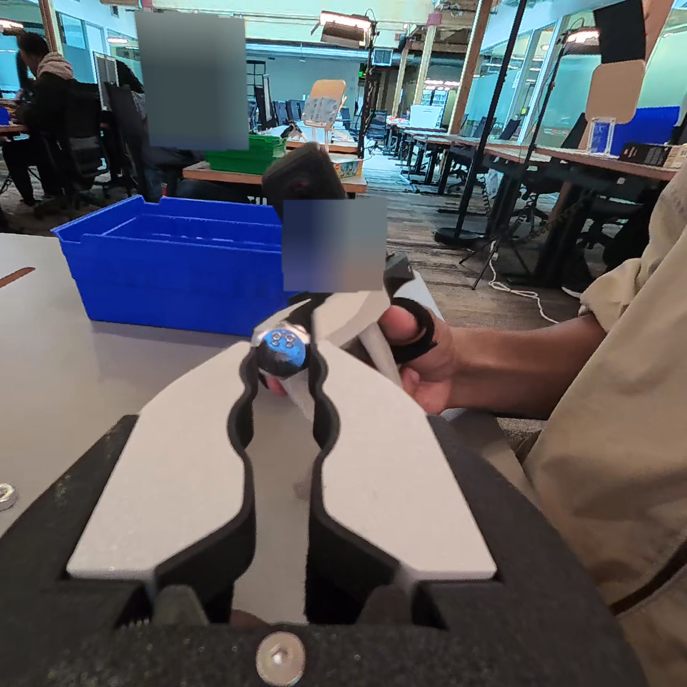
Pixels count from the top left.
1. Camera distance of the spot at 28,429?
27.5 cm
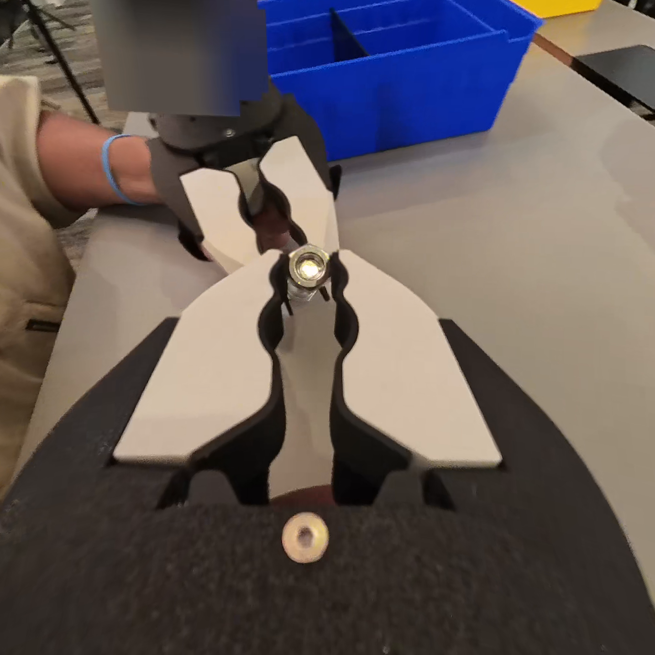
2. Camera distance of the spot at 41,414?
25.1 cm
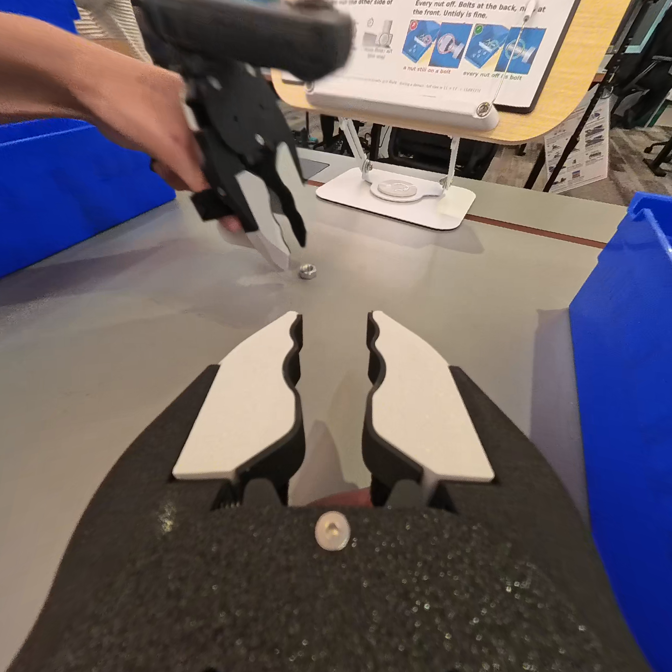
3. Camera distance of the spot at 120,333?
23.7 cm
